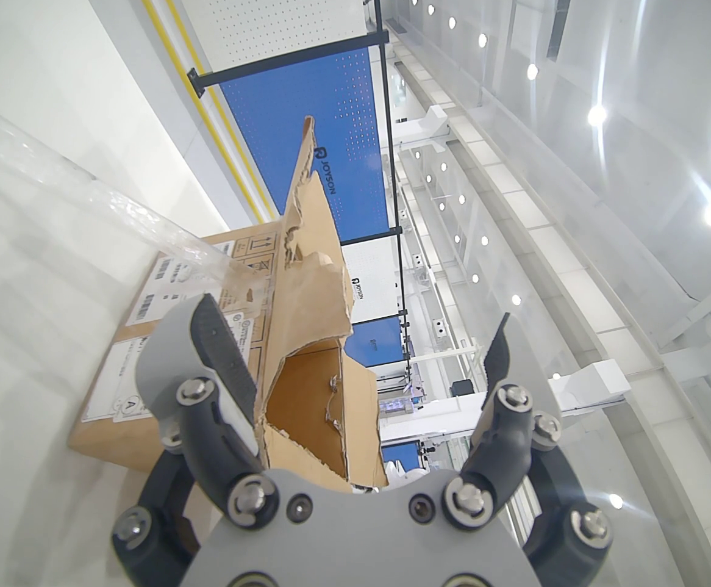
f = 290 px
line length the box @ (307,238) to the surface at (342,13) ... 189 centimetres.
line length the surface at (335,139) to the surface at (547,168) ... 554 centimetres.
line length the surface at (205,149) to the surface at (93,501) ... 197 centimetres.
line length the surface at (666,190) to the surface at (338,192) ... 472 centimetres.
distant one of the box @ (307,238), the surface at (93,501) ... The box @ (307,238).
